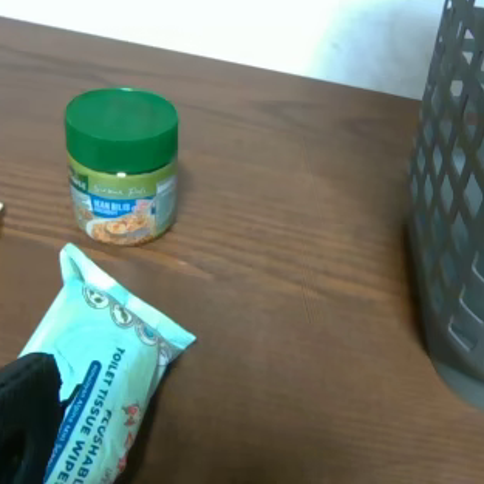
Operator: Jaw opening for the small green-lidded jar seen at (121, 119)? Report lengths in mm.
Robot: 61 mm
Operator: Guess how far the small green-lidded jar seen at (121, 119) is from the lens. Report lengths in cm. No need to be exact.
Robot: 30 cm
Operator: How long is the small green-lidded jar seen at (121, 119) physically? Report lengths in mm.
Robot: 99 mm
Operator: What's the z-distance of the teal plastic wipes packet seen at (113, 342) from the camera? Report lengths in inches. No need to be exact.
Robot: 9 in
